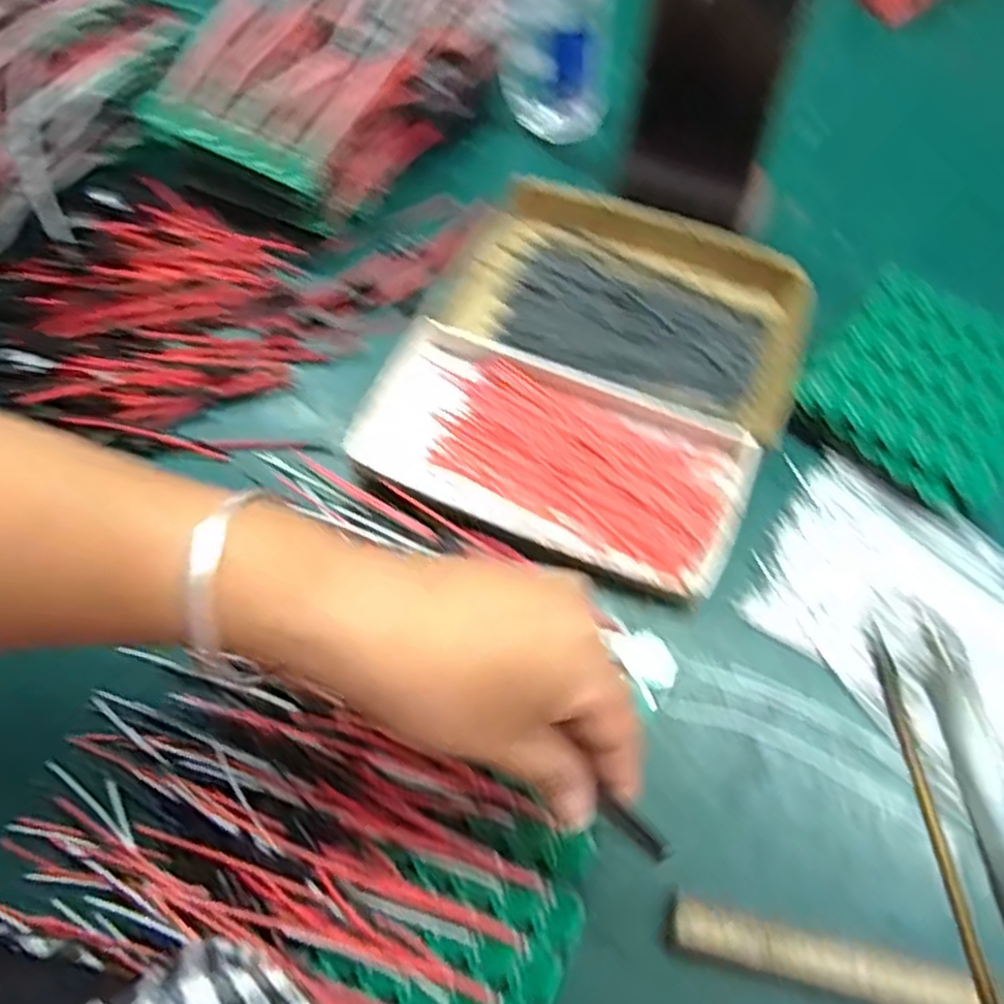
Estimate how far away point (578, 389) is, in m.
0.409
